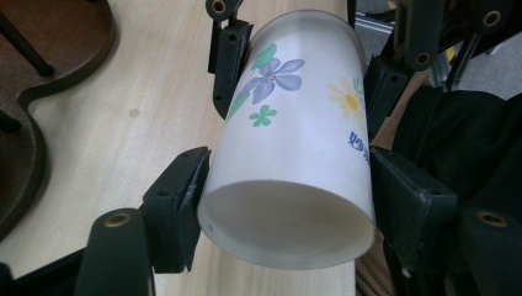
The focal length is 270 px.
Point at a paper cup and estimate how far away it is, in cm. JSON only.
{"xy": [285, 210], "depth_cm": 6.5}
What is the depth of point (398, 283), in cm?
22.7
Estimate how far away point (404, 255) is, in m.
0.07
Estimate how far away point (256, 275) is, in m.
0.15
